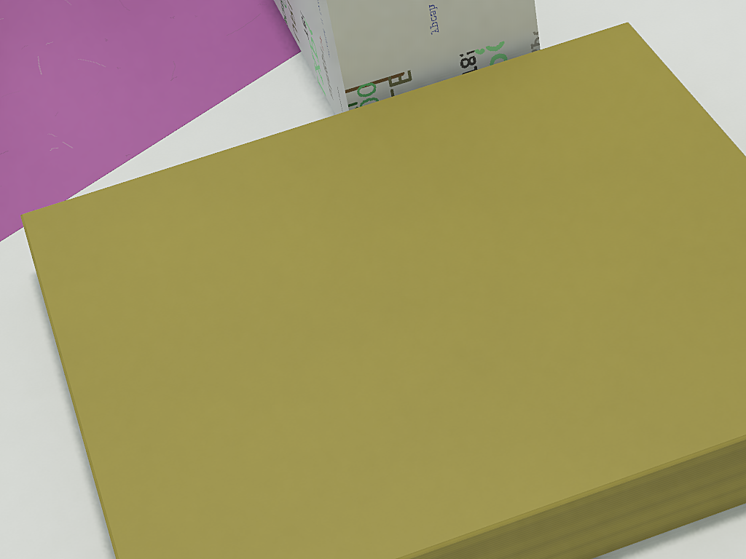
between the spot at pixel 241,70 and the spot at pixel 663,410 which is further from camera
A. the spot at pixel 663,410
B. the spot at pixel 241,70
B. the spot at pixel 241,70

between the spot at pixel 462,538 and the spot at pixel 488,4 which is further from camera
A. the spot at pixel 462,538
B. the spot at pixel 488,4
B. the spot at pixel 488,4

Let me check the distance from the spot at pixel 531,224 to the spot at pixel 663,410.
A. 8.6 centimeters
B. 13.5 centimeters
A. 8.6 centimeters

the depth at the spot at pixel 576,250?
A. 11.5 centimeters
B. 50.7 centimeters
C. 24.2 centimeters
B. 50.7 centimeters

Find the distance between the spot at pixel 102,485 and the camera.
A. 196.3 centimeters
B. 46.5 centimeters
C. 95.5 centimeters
B. 46.5 centimeters

